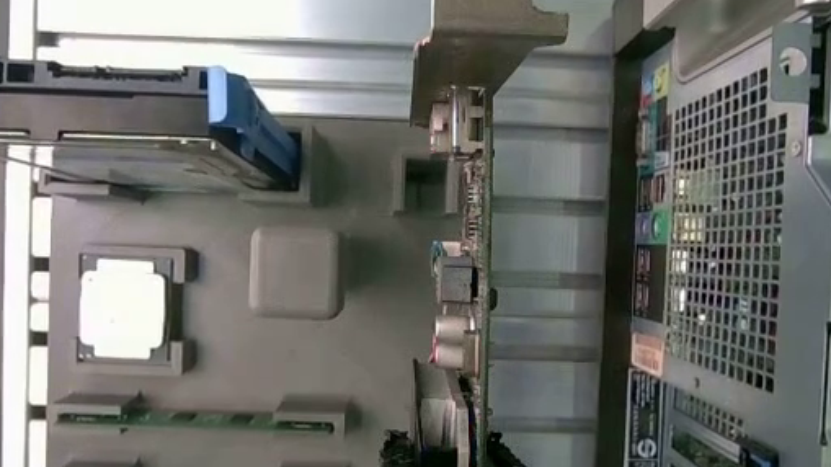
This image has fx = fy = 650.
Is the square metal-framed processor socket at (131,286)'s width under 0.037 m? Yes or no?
No

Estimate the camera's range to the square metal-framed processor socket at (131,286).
Around 32 cm.

